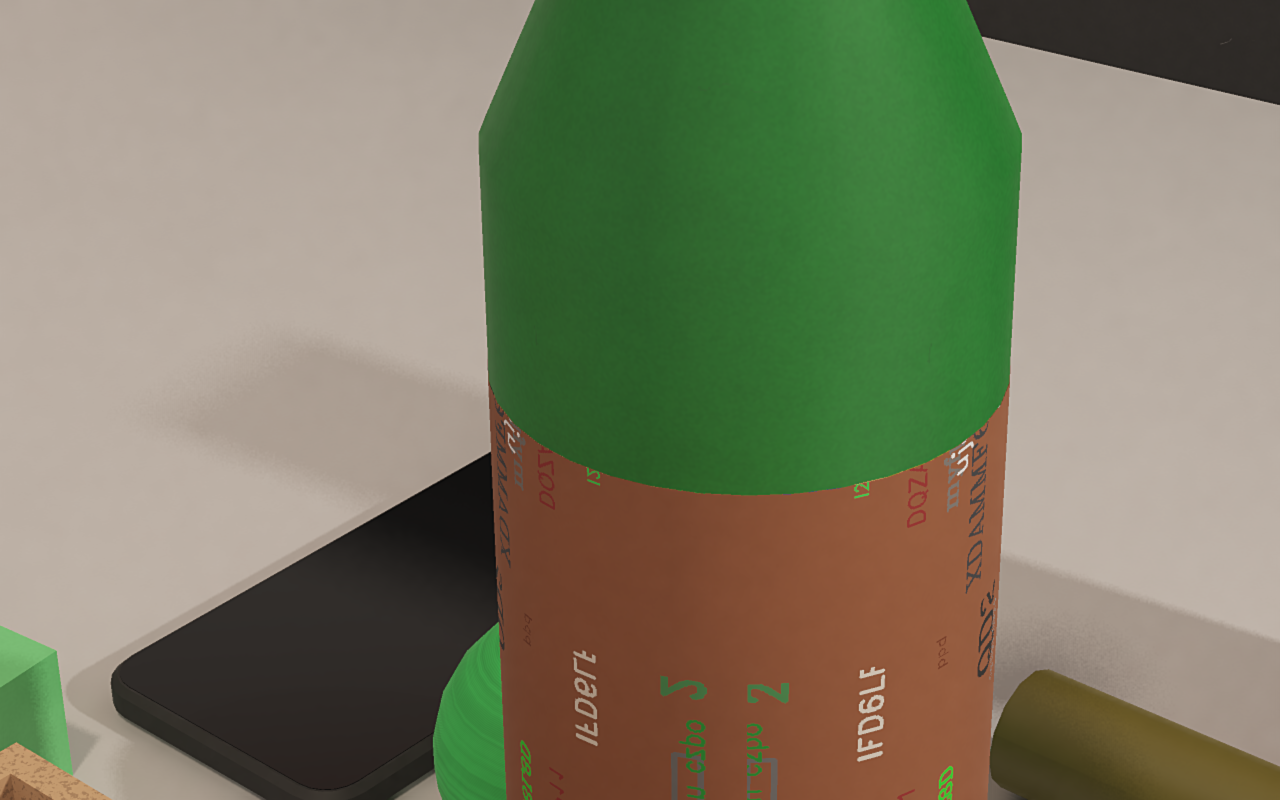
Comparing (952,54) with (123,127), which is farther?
(123,127)

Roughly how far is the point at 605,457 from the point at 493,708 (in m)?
0.14

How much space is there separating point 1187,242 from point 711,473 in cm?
42.2

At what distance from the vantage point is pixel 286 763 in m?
0.59

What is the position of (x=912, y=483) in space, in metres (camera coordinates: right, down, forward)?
(0.037, 0.011, 0.413)

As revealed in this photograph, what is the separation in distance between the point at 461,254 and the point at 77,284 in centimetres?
10.1

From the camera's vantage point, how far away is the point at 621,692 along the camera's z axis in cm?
42.8

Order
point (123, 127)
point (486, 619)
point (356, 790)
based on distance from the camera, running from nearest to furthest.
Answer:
point (356, 790) → point (486, 619) → point (123, 127)

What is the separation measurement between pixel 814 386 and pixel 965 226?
0.03 metres

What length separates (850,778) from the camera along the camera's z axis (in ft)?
1.42

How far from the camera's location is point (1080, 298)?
0.78 metres

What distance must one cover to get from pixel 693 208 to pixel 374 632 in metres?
0.26

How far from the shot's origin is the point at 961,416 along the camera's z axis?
415 millimetres

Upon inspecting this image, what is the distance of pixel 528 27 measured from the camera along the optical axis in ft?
1.35

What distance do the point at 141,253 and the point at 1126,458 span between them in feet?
0.89

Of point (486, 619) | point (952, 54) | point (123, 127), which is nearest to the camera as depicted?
point (952, 54)

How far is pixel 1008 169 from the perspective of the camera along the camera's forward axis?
1.339 feet

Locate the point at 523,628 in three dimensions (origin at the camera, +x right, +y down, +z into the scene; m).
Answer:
(-0.017, 0.033, 0.440)

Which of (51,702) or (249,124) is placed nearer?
(51,702)

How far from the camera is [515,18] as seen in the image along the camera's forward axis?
0.94 metres

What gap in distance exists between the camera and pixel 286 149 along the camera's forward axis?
86.0 centimetres

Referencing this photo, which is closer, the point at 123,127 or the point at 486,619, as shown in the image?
the point at 486,619

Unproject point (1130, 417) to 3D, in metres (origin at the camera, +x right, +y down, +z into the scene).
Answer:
(0.117, 0.004, 0.722)
